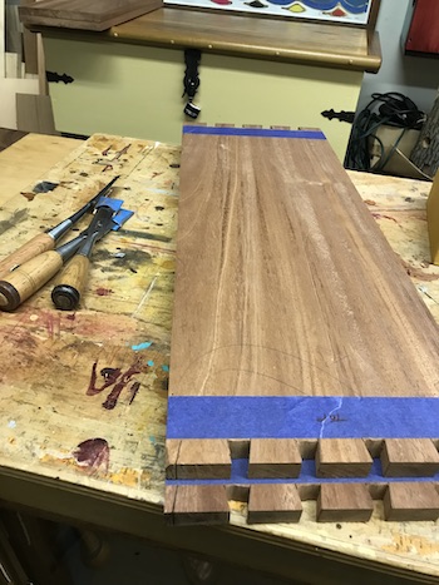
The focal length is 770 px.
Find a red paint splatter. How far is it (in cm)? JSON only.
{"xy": [116, 381], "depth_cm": 89.3}
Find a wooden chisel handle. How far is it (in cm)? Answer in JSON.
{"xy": [72, 283], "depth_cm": 97.6}
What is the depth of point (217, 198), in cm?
111.4
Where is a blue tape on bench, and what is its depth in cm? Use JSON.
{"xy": [253, 132], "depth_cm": 135.3}
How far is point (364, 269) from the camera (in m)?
0.974
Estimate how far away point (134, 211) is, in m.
1.216
